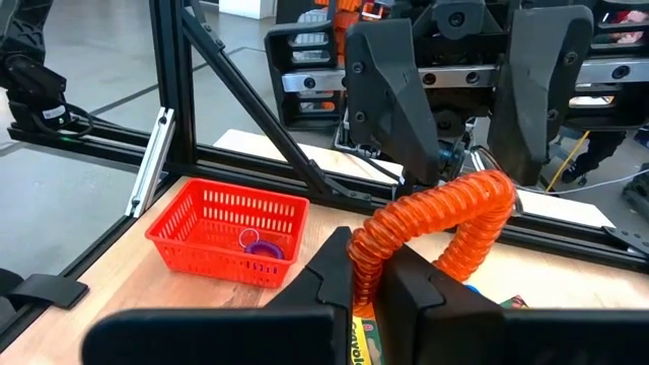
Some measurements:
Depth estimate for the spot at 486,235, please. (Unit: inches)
3.9in
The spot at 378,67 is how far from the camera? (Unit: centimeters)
14.4cm
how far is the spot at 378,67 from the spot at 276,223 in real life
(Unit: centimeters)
31.0cm
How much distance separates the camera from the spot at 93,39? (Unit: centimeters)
362.1cm
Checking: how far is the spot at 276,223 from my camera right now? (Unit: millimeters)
422mm
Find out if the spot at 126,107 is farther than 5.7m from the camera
No
